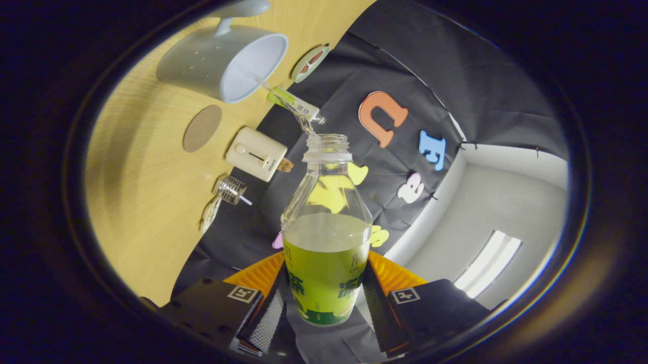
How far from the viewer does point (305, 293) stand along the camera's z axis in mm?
95

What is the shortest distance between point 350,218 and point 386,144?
91.5 centimetres

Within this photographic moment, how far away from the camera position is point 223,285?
6.0cm

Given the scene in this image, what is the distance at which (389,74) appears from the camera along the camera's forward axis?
65.9cm

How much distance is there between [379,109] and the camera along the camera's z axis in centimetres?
77.5

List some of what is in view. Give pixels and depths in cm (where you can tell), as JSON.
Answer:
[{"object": "uncapped bottle", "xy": [326, 238], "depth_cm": 8.8}, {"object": "coaster", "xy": [202, 128], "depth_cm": 24.7}, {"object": "cup", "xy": [225, 62]}, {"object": "desk", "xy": [147, 212]}]

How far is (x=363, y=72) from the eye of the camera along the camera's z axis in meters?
0.633

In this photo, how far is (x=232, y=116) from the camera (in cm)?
36.6

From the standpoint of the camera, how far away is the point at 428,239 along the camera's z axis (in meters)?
1.392

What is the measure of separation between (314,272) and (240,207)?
2.724 feet

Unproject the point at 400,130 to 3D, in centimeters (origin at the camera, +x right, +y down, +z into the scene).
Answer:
(43.9, -38.5, 87.9)

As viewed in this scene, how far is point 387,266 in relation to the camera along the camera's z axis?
0.103 metres

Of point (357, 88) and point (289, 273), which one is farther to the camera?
point (357, 88)

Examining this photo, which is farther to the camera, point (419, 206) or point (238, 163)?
point (419, 206)

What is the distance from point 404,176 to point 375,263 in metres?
1.069

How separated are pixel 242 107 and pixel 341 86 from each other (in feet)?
1.667

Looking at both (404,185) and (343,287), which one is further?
(404,185)

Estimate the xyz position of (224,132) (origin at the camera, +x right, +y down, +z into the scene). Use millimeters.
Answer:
(-307, -179, 385)
